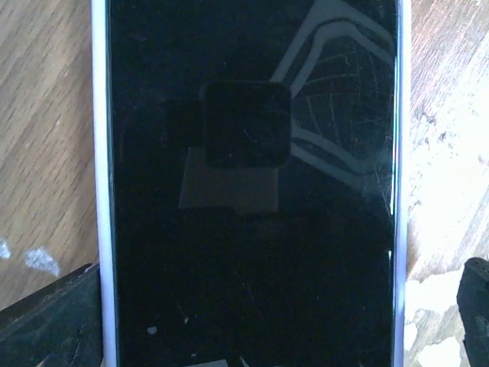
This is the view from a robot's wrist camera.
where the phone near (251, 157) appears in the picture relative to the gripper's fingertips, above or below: above
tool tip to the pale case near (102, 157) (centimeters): 5.5
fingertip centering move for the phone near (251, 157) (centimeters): 0.9 to the left; 2.9 up
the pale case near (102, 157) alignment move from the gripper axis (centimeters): 4.4 to the left; 3.2 up
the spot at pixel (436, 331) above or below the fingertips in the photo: below
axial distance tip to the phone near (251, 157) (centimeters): 1.5
